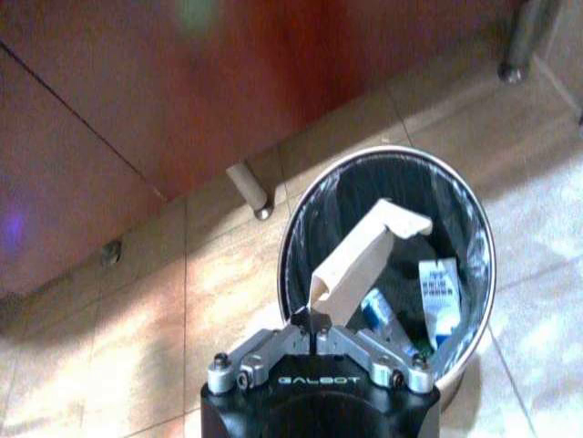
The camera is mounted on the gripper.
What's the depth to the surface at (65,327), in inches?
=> 34.1 in
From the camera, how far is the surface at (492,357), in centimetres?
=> 49.5 cm
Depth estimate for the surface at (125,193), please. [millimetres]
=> 560 mm
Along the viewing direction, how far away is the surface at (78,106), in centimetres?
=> 43.0 cm
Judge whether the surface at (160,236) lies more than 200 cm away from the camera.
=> no
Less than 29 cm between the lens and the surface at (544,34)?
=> no
